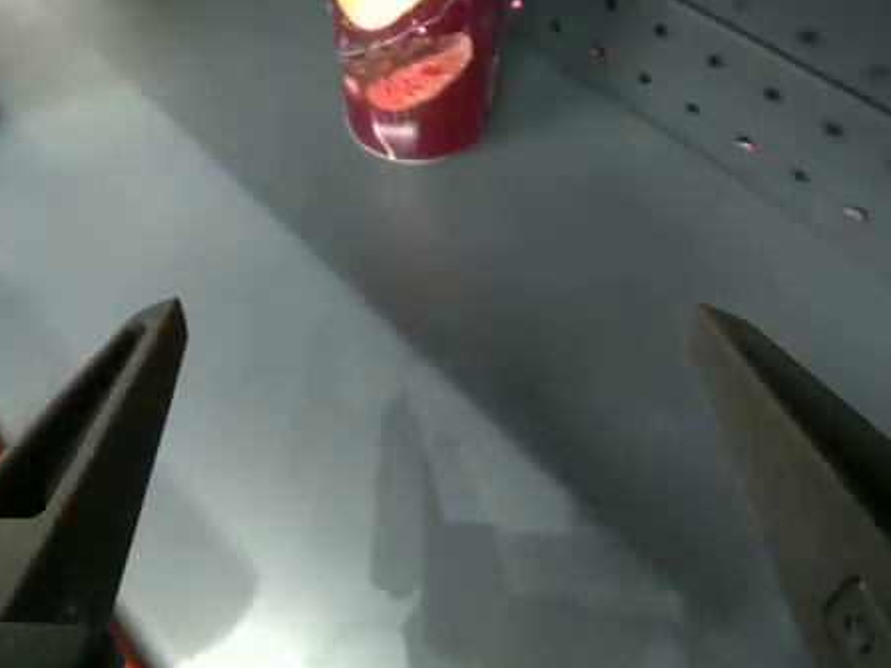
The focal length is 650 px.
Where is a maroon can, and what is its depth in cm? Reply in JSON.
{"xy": [417, 30], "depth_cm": 23.4}
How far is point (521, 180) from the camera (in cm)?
30.1
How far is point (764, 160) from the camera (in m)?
0.281
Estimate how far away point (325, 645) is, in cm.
22.0
